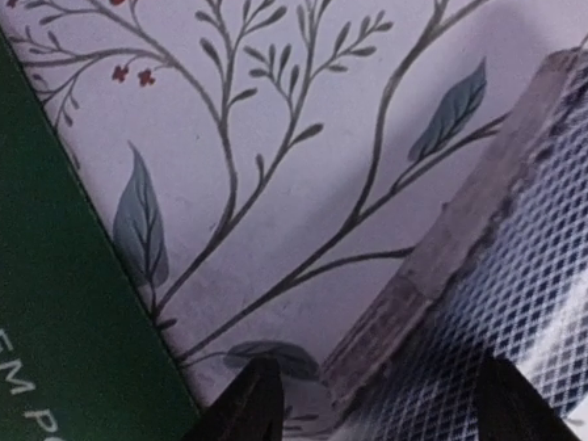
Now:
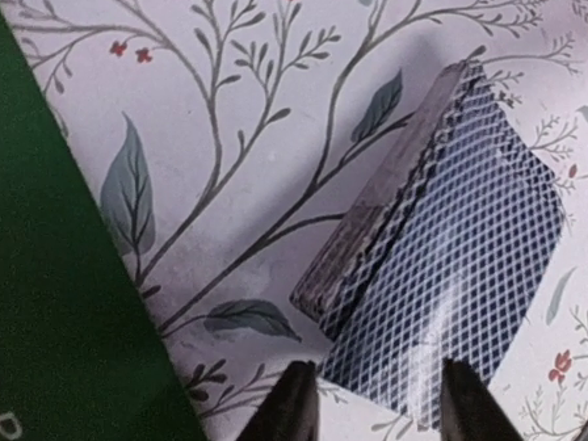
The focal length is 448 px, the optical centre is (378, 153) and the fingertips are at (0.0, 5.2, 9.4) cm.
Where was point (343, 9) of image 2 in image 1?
out of view
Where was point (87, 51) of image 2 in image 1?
[91, 80]
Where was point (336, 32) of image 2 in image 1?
[386, 18]
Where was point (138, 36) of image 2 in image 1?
[139, 57]
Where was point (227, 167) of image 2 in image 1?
[245, 197]
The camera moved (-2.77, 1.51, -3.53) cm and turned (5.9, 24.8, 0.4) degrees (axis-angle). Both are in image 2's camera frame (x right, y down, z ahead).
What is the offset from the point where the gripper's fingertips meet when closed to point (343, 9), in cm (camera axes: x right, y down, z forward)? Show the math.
Same point in image 1: out of view, so can't triangulate
Estimated depth: about 12.8 cm
Right of the camera = (x - centre x) * depth / focal length = (343 - 378) * 12.8 / 448 = -1.0 cm
Down from the camera = (y - centre y) * depth / focal length = (9 - 153) * 12.8 / 448 = -4.1 cm
Offset = (right, down, depth) - fingertips = (-1.0, -4.1, 12.8) - (0.0, 5.2, 9.4) = (-1.0, -9.3, 3.4) cm
If I closed now, would that point be between the fingertips? no
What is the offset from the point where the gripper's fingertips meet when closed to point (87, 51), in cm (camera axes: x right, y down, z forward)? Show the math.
Same point in image 1: (91, 80)
Lens distortion: significant, but it mostly cancels in the depth
Without the rotation = (91, 80) rotated by (-5.9, -24.8, -0.4) degrees = (-314, 104)
Shift in x = -314 - 87 = -401 px
Pixels from centre = -314 - 378 = -692 px
Depth = (focal length * move right - pixels from centre * move ahead) / shift = (448 * (-2.77) - (-692) * (-3.53)) / (-401) = (-1240.96 - 2442.76) / (-401) = -3683.72 / (-401) = 9.2 cm
Right of the camera: about -7.1 cm
Down from the camera: about -2.5 cm
Offset = (right, down, depth) - fingertips = (-7.1, -2.5, 9.2) - (0.0, 5.2, 9.4) = (-7.1, -7.7, -0.2) cm
If I closed now, would that point be between the fingertips? no
